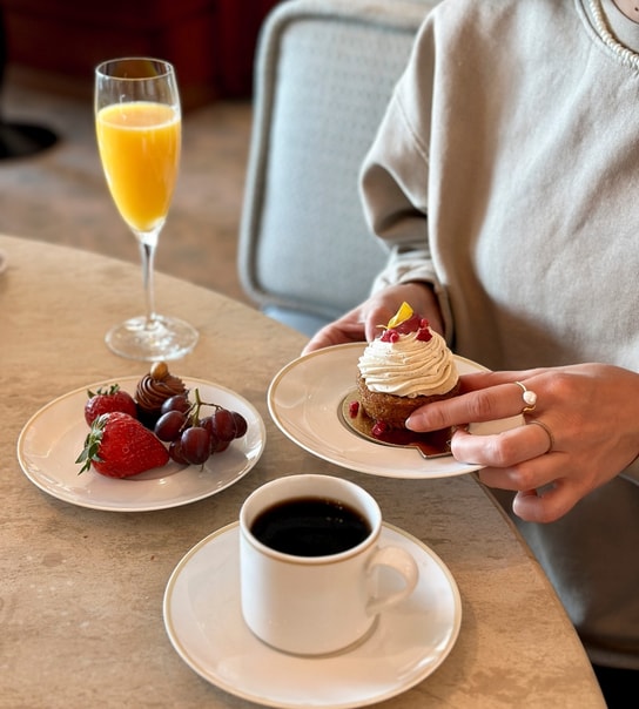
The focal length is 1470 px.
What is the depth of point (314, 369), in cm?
94.6
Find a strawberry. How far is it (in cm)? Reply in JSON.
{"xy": [121, 446], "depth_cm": 84.8}
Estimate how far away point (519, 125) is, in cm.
104.4
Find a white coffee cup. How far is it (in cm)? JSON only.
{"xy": [315, 580], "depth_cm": 71.1}
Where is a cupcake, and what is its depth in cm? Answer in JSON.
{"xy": [404, 370], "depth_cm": 90.4}
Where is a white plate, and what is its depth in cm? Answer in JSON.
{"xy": [294, 675], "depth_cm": 72.6}
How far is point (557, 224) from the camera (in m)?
1.007
